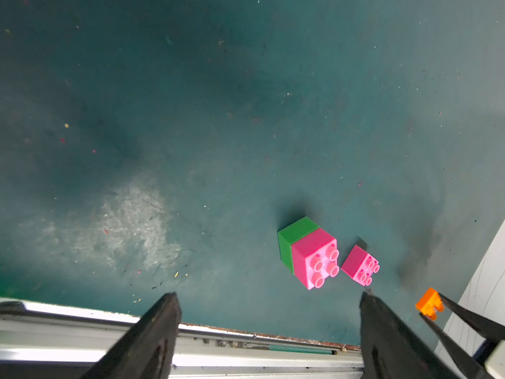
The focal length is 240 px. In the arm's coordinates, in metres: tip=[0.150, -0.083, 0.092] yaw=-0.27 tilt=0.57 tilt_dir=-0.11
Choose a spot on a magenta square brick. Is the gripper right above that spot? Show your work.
Magenta square brick: pixel (359, 267)
Where the gripper would land: (204, 210)
Gap right in the picture ≈ 0.159 m
Gap up in the picture ≈ -0.109 m
Picture right, in the arm's axes = (cos(yaw), sin(yaw)) = (cos(-0.27), sin(-0.27)) = (0.964, -0.267)
Picture up, in the arm's axes = (-sin(yaw), cos(yaw)) = (0.267, 0.964)
Move = gap right × picture right + gap up × picture up = 0.159 × (0.964, -0.267) + (-0.109) × (0.267, 0.964) = (0.124, -0.148) m
Target = tip + move = (0.150, -0.083) + (0.124, -0.148) = (0.274, -0.231) m
Distance to move = √(0.124² + (-0.148)²) = 0.193 m
Lined up (within 0.02 m)? 0.193 ≥ 0.02, so no
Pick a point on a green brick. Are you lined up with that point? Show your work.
Green brick: pixel (290, 234)
Where the gripper would land: (204, 210)
Gap right in the picture ≈ 0.065 m
Gap up in the picture ≈ -0.036 m
Picture right, in the arm's axes = (cos(yaw), sin(yaw)) = (cos(-0.27), sin(-0.27)) = (0.964, -0.267)
Picture up, in the arm's axes = (-sin(yaw), cos(yaw)) = (0.267, 0.964)
Move = gap right × picture right + gap up × picture up = 0.065 × (0.964, -0.267) + (-0.036) × (0.267, 0.964) = (0.053, -0.052) m
Target = tip + move = (0.150, -0.083) + (0.053, -0.052) = (0.203, -0.135) m
Distance to move = √(0.053² + (-0.052)²) = 0.074 m
Lined up (within 0.02 m)? 0.074 ≥ 0.02, so no
